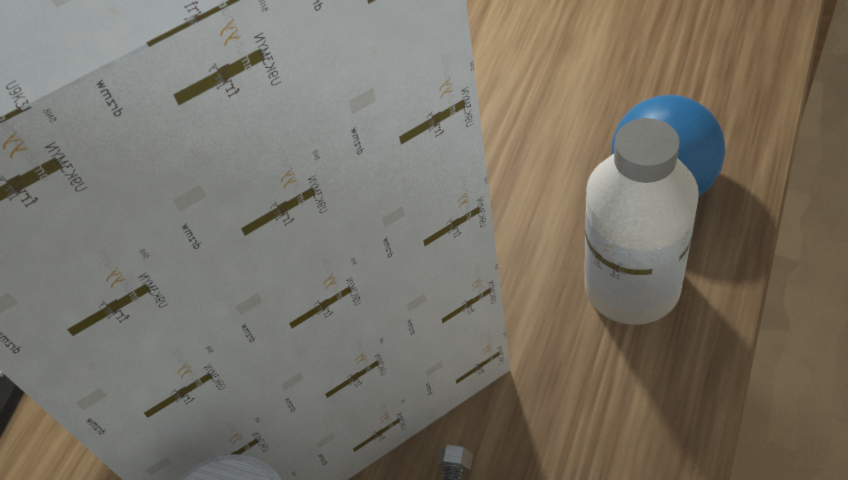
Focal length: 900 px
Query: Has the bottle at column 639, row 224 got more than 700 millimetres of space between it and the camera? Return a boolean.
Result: False
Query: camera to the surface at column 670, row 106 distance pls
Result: Somewhere near 519 millimetres.
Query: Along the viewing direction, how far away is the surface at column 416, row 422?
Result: Approximately 485 millimetres.
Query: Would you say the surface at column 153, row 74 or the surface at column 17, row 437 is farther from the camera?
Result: Farther: the surface at column 17, row 437
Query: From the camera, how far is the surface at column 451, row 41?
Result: Looks like 304 millimetres.
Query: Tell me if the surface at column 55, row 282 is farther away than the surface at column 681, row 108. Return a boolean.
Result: False
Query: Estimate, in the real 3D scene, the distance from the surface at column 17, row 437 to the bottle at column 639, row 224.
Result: Somewhere around 375 millimetres.
